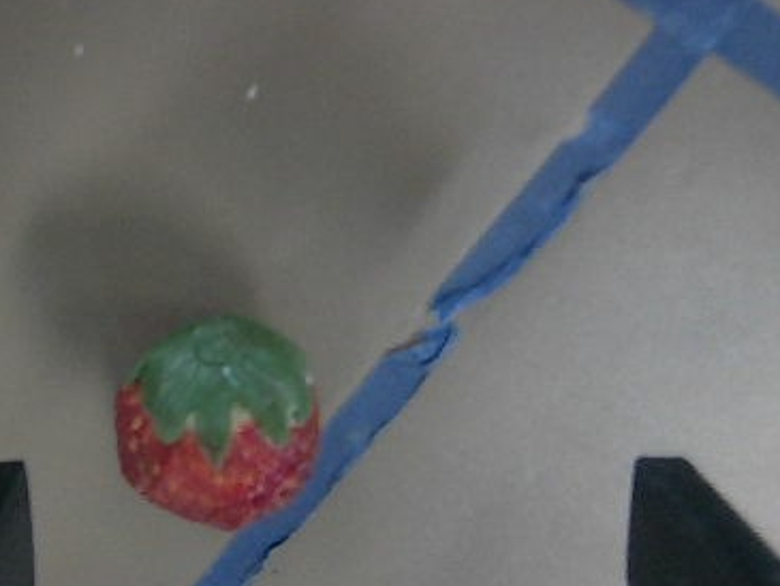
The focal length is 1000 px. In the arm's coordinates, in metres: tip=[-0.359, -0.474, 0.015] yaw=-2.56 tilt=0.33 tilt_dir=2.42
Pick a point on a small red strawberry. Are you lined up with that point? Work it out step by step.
Small red strawberry: pixel (216, 413)
Going straight down, the gripper lands at: (310, 406)
Error right in the picture ~ -0.016 m
Error up in the picture ~ 0.020 m
Picture right, in the arm's axes = (cos(yaw), sin(yaw)) = (cos(-2.56), sin(-2.56)) = (-0.836, -0.549)
Picture up, in the arm's axes = (-sin(yaw), cos(yaw)) = (0.549, -0.836)
Move = error right * picture right + error up * picture up = -0.016 * (-0.836, -0.549) + 0.020 * (0.549, -0.836) = (0.024, -0.008) m
Goal = tip + move = (-0.359, -0.474) + (0.024, -0.008) = (-0.335, -0.482) m
Distance to move = sqrt(0.024**2 + (-0.008)**2) = 0.025 m
Lined up (within 0.02 m)? 0.025 >= 0.02, so no
